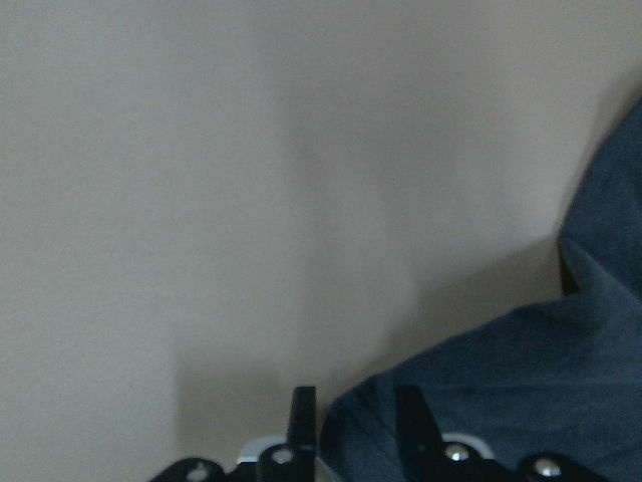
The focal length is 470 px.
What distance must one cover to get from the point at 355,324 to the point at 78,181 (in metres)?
0.10

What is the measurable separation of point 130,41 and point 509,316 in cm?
16.6

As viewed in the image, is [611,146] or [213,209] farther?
[611,146]

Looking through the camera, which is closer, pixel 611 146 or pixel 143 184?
pixel 143 184

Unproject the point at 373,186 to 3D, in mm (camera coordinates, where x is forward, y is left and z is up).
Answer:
(169, -19, 21)

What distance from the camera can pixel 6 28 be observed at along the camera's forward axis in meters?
0.16

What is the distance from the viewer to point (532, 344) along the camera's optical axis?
0.540 ft

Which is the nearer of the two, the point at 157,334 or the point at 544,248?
the point at 157,334

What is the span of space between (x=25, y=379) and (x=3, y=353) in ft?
0.03

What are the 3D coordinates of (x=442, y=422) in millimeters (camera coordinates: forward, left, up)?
(159, -41, -61)

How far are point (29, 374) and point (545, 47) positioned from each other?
224mm

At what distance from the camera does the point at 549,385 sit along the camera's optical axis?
0.16 metres

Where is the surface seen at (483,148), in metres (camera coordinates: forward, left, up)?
(0.179, -0.062, 0.036)

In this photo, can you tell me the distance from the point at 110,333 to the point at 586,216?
176 mm

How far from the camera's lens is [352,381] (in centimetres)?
15.3

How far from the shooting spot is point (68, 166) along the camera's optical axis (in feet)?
0.50

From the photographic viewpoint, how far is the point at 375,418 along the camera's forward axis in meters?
0.15

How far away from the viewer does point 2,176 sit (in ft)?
0.49

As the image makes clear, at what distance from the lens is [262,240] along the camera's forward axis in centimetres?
15.9

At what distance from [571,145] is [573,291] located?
0.191ft

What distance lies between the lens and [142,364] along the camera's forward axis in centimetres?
14.6
